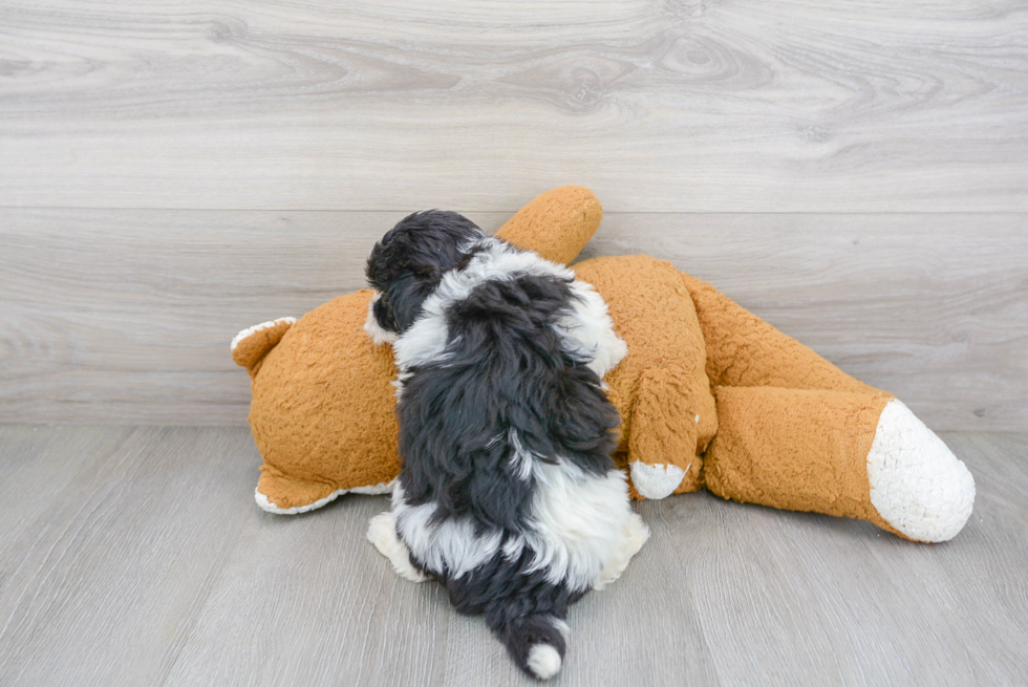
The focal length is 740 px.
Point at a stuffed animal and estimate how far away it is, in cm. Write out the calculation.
Pixel: (662, 402)
Opposite edges: (237, 360), (966, 470)
Size in pixels = sqrt((966 - 237)^2 + (470 - 360)^2) = 737 px
Physical size ≈ 57.0 cm
Depth = focal length * physical size / size in pixels = 740 * 57.0 / 737 = 57.2 cm
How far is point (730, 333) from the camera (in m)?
0.62
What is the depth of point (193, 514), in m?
0.60
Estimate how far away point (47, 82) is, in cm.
62.3
